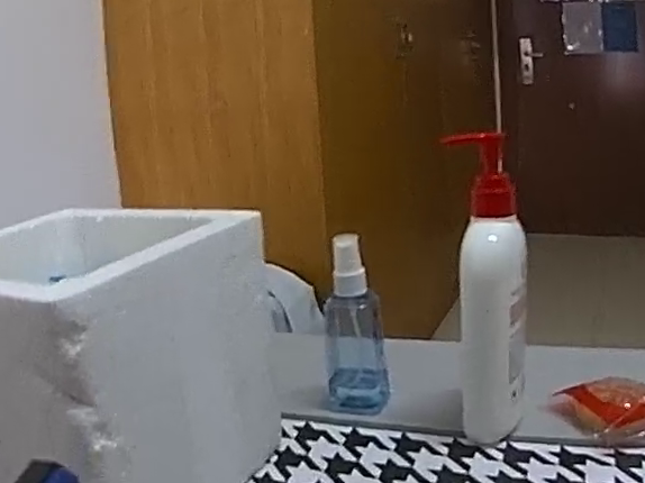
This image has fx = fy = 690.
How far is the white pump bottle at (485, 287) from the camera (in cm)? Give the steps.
Actual size ≈ 4.4 cm
Edges: (459, 289), (527, 284)
Size in pixels = √((527 − 459)² + (289 − 284)²) = 68 px
Distance = focal length × actual size / size in pixels = 690 × 4.4 / 68 = 44.6 cm
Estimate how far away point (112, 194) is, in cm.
171.9
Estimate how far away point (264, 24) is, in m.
1.485
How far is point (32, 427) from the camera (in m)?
0.301
